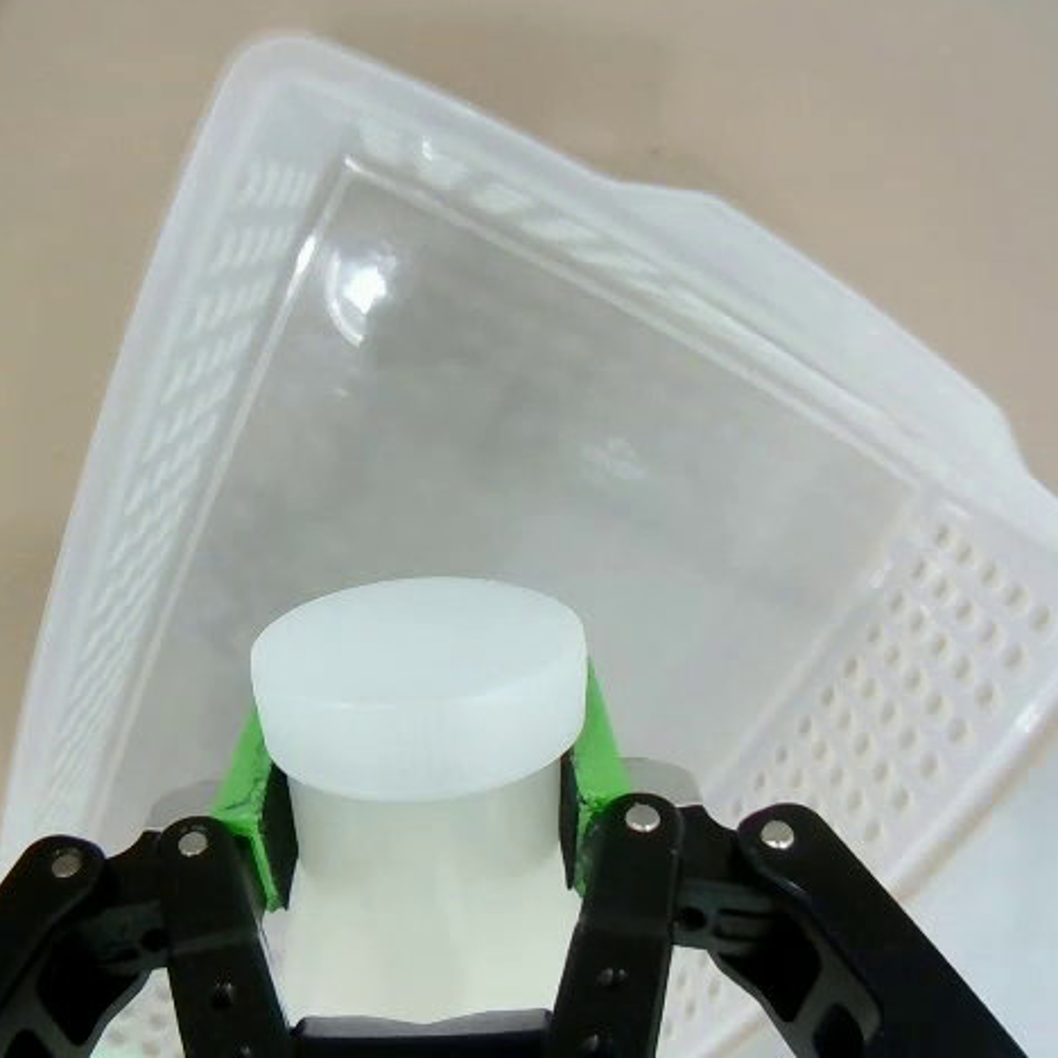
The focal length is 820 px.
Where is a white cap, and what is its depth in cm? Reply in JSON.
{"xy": [405, 690], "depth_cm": 11.0}
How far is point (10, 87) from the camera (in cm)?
16.5
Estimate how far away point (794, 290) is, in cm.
11.6
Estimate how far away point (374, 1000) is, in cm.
11.9
